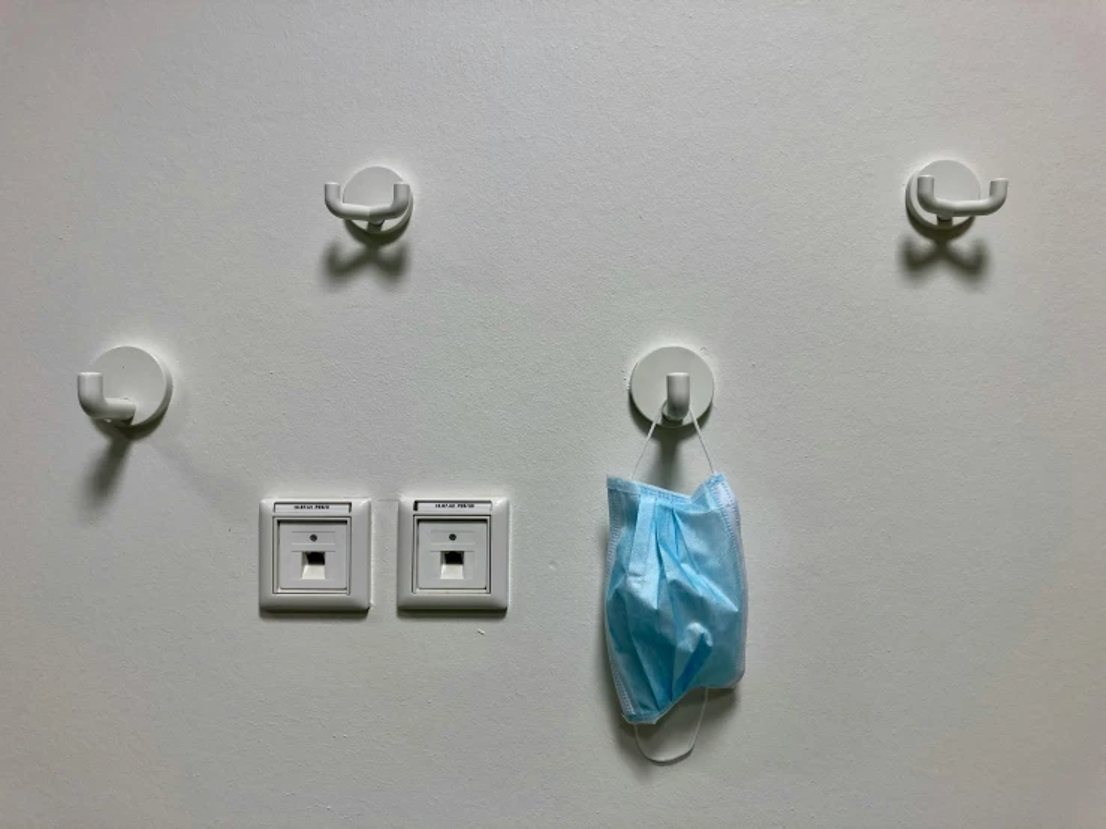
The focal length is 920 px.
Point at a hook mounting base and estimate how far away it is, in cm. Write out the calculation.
Pixel: (135, 382)
Edges: (107, 352), (163, 410)
Size in pixels = sqrt((163 - 107)^2 + (410 - 352)^2) = 81 px
Actual size ≈ 6.1 cm
Depth = focal length * actual size / size in pixels = 920 * 6.1 / 81 = 69.3 cm
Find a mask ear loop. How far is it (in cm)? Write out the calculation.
Pixel: (650, 437)
Edges: (642, 446), (705, 440)
Size in pixels = sqrt((705 - 642)^2 + (446 - 440)^2) = 63 px
Actual size ≈ 4.6 cm
Depth = focal length * actual size / size in pixels = 920 * 4.6 / 63 = 67.2 cm
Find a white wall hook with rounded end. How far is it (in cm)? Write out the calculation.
Pixel: (951, 195)
Edges: (907, 196), (1004, 195)
Size in pixels = sqrt((1004 - 907)^2 + (196 - 195)^2) = 97 px
Actual size ≈ 7.0 cm
Depth = focal length * actual size / size in pixels = 920 * 7.0 / 97 = 66.4 cm
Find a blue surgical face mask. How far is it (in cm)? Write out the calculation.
Pixel: (674, 594)
Edges: (668, 759), (695, 424)
Size in pixels = sqrt((695 - 668)^2 + (759 - 424)^2) = 336 px
Actual size ≈ 23.6 cm
Depth = focal length * actual size / size in pixels = 920 * 23.6 / 336 = 64.6 cm
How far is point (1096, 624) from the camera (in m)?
0.667
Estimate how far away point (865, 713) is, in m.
0.665
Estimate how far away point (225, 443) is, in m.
0.689
